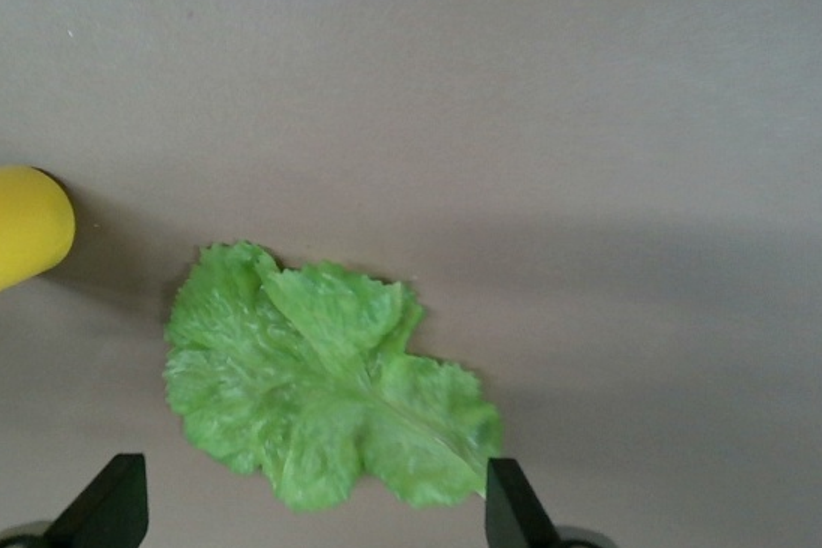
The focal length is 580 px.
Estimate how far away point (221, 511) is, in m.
0.288
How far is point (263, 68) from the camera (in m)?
0.239
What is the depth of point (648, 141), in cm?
23.7
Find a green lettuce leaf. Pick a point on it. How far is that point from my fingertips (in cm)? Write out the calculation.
Where the fingertips would meet: at (320, 470), depth ≈ 16.4 cm
Green lettuce leaf: at (293, 380), depth ≈ 25.8 cm
Forward = object depth - fingertip depth = 25.8 - 16.4 = 9.4 cm
Right of the fingertips ≈ -1.8 cm
Down from the fingertips ≈ -0.6 cm
Straight-line distance = √(forward² + right² + down²) = √(9.4² + (-1.8)² + (-0.6)²) = 9.6 cm
